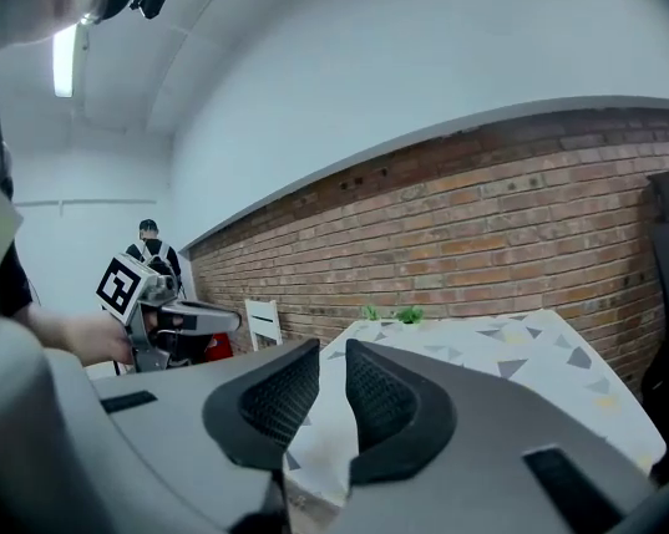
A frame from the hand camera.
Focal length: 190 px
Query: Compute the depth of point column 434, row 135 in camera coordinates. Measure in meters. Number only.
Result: 0.514
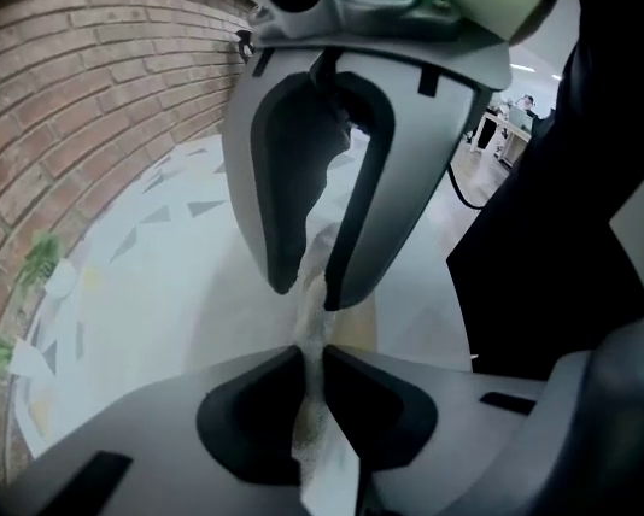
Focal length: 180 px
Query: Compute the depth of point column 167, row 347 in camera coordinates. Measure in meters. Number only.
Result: 0.110
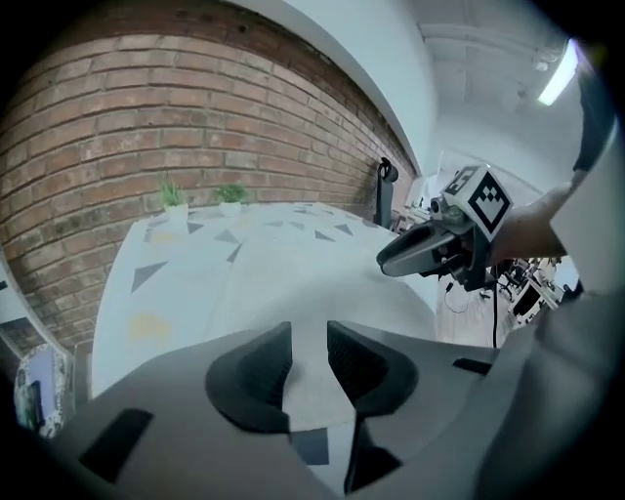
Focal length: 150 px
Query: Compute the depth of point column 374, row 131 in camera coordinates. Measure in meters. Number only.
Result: 0.811
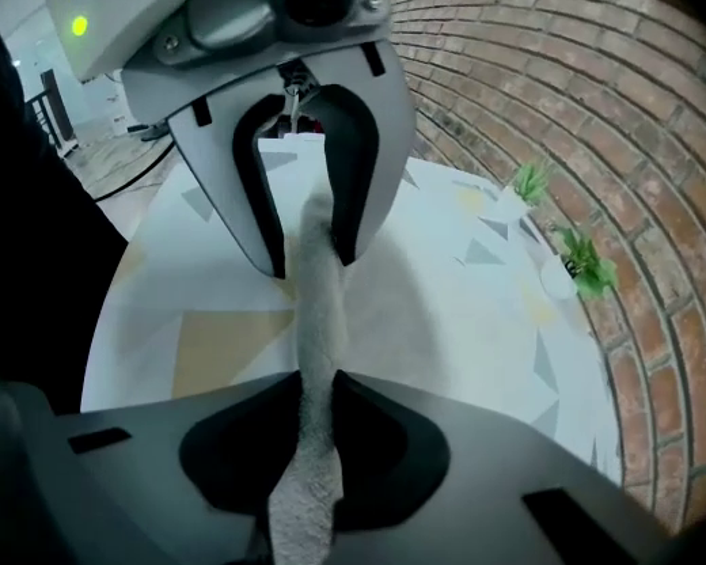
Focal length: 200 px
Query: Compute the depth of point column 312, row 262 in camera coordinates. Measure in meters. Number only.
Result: 0.127
